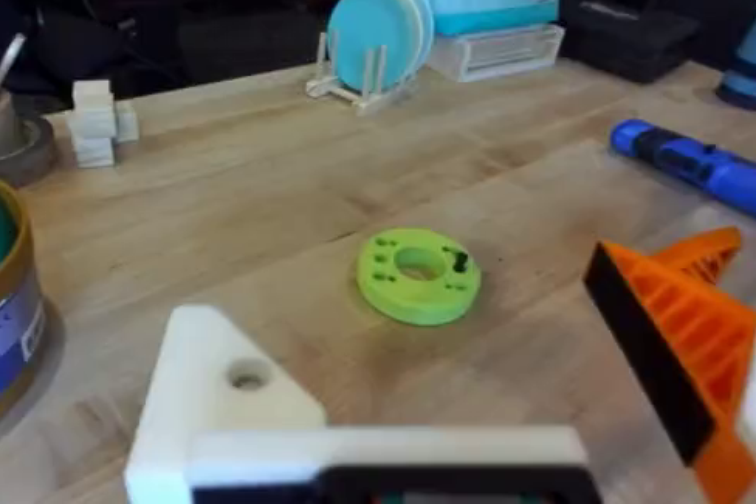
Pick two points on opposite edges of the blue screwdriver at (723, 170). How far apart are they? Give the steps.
Real span ≈ 4.5 cm
Edges: (713, 198), (730, 153)
Apparent span = √((730 - 713)² + (198 - 153)²) = 48 px
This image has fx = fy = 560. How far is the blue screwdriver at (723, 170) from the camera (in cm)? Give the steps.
Distance from the camera = focal length · real span / apparent span = 560 · 4.5 / 48 = 52.5 cm
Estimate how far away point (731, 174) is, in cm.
53.3
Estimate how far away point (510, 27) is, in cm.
76.0
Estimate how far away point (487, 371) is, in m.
0.367
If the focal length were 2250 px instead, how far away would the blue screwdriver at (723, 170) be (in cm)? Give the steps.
Distance from the camera = focal length · real span / apparent span = 2250 · 4.5 / 48 = 210.9 cm
